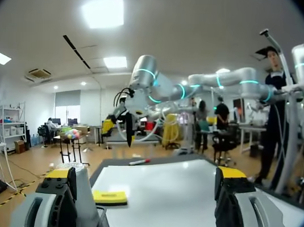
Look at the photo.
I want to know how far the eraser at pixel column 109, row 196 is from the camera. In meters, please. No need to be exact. Looks like 0.3 metres.
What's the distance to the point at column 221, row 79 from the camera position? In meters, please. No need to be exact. Somewhere near 0.6 metres.
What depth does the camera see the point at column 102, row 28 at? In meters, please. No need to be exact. Somewhere near 1.6 metres.
